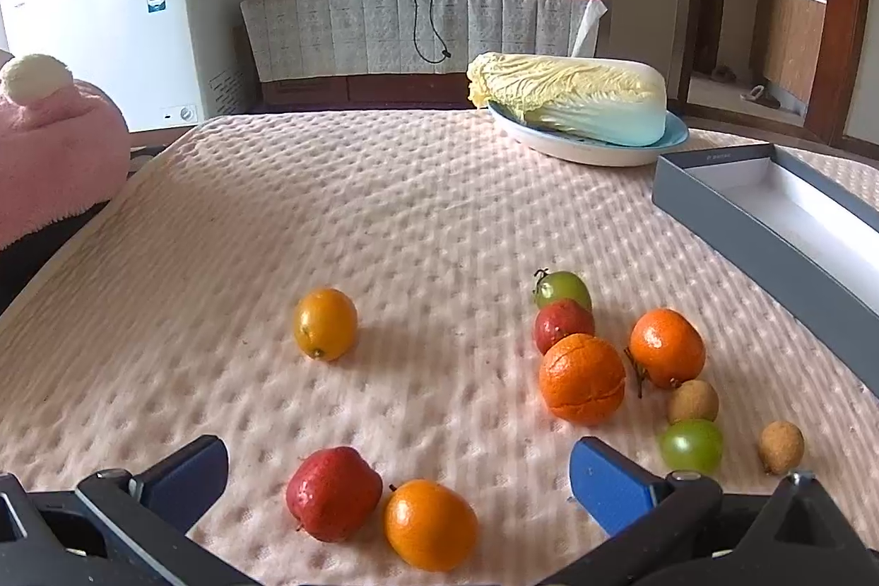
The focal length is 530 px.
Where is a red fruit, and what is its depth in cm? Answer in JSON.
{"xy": [332, 495], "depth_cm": 17.5}
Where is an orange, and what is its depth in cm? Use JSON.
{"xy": [430, 524], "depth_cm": 16.7}
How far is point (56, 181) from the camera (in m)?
0.32
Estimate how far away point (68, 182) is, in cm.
33.2
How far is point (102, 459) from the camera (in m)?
0.21
